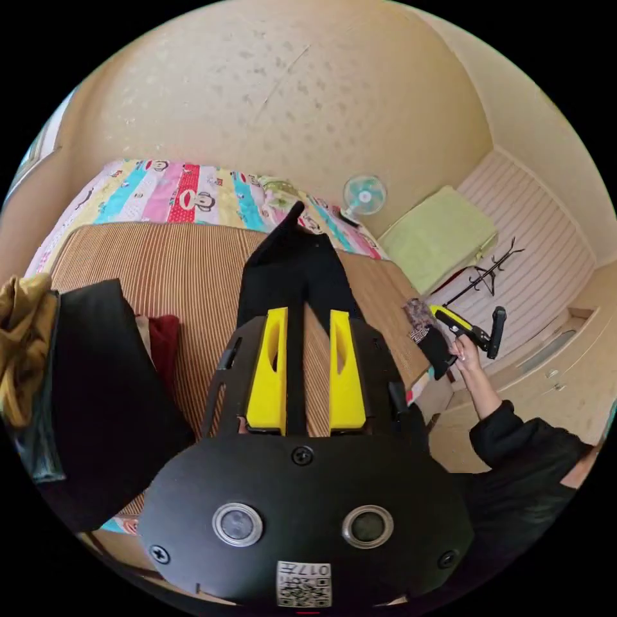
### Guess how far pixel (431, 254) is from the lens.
1.763 metres

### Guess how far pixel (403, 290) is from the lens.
1.151 metres

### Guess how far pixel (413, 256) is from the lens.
1.910 metres

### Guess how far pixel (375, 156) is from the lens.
1.111 metres

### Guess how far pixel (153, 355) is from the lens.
0.241 metres

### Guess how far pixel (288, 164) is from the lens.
1.030 metres

